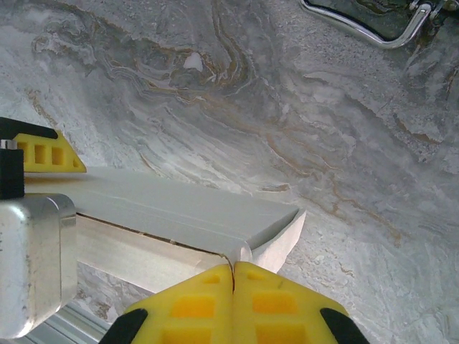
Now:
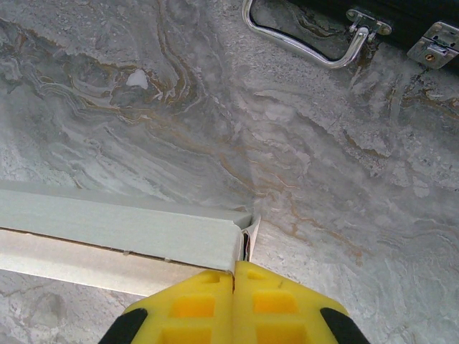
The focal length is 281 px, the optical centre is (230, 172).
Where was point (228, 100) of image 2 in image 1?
[277, 82]
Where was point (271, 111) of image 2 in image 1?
[319, 93]
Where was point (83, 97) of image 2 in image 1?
[146, 79]
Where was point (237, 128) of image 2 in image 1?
[284, 110]
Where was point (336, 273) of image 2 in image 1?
[373, 252]
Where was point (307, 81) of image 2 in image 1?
[359, 62]
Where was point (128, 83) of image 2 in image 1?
[184, 66]
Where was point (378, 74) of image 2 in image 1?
[439, 53]
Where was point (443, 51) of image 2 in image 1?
out of view
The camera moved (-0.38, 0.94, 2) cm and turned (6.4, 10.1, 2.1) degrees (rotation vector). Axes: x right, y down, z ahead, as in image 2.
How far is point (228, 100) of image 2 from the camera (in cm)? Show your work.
Match in image 1: (277, 82)
Lens distortion: small
With the camera's turn undone = (277, 82) rotated by (-6.4, -10.1, -2.1) degrees = (224, 116)
Shift in y = 116 - 100 = 16 px
Pixels from centre = 116 - 172 = -56 px
Depth = (focal length * move down - pixels from centre * move ahead) / shift = (281 * 0.94 - (-56) * 2) / 16 = (264.14 - (-112)) / 16 = 376.14 / 16 = 23.5 cm
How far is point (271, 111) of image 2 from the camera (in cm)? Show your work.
Match in image 1: (319, 93)
Lens distortion: small
With the camera's turn undone = (319, 93) rotated by (-6.4, -10.1, -2.1) degrees = (263, 126)
Shift in y = 126 - 111 = 15 px
Pixels from centre = 126 - 172 = -46 px
Depth = (focal length * move down - pixels from centre * move ahead) / shift = (281 * 0.94 - (-46) * 2) / 15 = (264.14 - (-92)) / 15 = 356.14 / 15 = 23.7 cm
